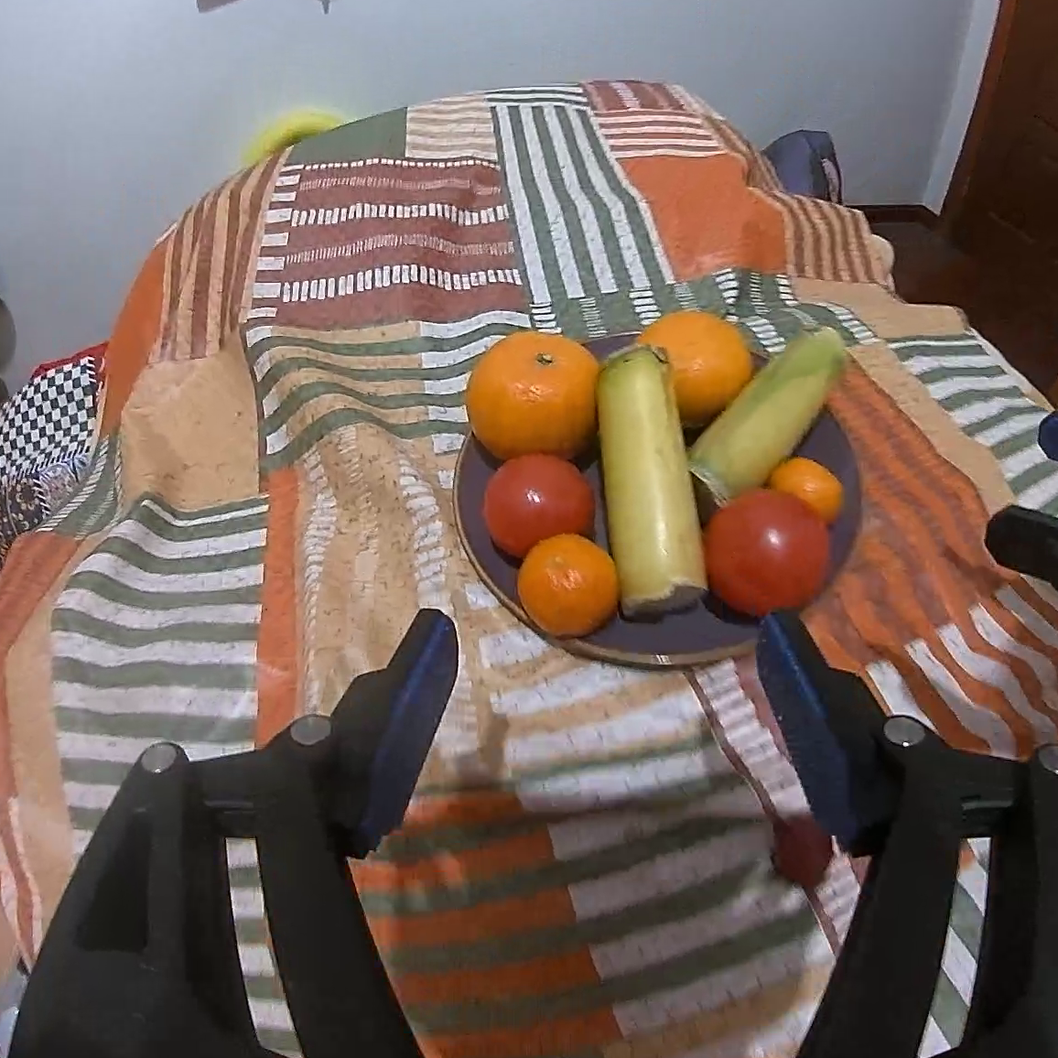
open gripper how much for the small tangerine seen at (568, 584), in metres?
roughly 0.037 metres

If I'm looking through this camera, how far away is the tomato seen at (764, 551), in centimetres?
Roughly 19.6 centimetres.

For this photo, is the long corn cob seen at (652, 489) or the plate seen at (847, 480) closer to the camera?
I'd say the long corn cob.

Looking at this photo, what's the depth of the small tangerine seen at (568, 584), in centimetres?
19.7 centimetres.

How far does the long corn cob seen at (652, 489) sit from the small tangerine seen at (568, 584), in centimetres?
It's about 4.8 centimetres.

